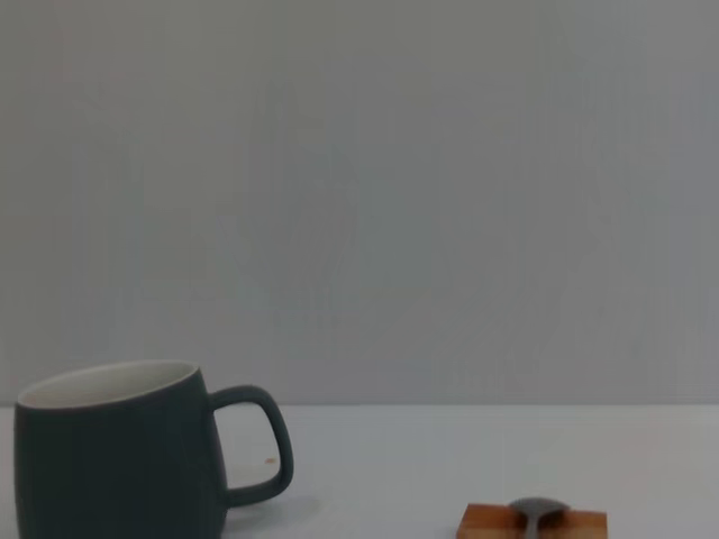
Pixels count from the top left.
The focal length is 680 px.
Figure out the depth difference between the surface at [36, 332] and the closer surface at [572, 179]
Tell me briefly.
Roughly 11.3 centimeters farther from the camera.
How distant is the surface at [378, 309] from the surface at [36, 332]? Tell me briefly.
I'd say 30.2 centimeters.
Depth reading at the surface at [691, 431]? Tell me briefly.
Its depth is about 43.9 centimeters.
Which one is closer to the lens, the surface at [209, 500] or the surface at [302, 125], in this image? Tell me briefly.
The surface at [209, 500] sits closer.
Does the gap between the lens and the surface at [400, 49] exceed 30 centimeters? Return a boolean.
True
